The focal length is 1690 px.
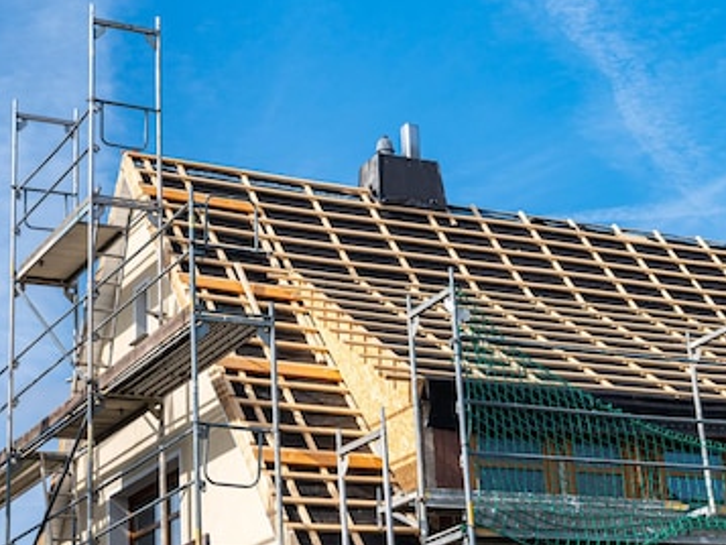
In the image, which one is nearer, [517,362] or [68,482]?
[517,362]

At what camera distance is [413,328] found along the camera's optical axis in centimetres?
1216

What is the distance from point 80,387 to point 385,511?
15.2ft

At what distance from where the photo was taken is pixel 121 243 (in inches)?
666

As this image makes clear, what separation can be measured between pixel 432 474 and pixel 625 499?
5.10 feet

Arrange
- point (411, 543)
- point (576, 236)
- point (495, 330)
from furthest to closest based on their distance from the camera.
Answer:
point (576, 236)
point (495, 330)
point (411, 543)

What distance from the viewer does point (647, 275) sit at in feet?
58.7

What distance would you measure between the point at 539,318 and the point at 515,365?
2.70 meters

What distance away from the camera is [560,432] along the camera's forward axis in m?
13.0

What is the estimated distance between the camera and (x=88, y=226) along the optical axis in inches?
628

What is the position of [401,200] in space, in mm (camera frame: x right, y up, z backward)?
(403, 752, -17628)

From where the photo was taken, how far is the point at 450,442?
12467 mm

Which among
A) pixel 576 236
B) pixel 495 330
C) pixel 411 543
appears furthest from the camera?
pixel 576 236

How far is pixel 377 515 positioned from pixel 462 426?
56.3 inches

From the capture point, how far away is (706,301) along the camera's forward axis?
1761 cm

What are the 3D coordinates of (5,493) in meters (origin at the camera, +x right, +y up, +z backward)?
(-3.47, -2.15, -16.74)

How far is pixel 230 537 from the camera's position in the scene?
1333cm

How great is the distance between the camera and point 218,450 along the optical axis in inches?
541

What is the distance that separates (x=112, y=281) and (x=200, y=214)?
170 cm

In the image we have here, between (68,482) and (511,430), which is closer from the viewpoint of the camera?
(511,430)

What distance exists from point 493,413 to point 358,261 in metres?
3.86

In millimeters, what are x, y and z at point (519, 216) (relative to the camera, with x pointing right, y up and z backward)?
(1701, 608, -18314)
